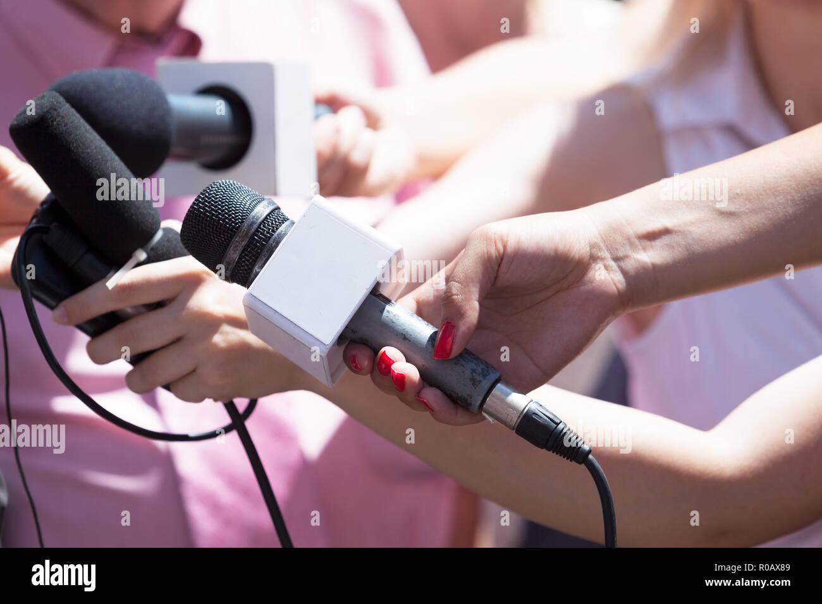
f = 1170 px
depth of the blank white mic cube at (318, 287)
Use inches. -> 23.4 in.
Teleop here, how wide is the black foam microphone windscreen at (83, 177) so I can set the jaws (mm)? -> 41 mm.
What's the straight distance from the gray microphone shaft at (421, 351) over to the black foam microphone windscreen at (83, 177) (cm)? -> 21.9 cm.
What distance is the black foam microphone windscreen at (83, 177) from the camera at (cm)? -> 65.9 cm.
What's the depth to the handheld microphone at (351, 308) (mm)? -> 592 mm.
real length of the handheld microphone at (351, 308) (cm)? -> 26.5 cm.
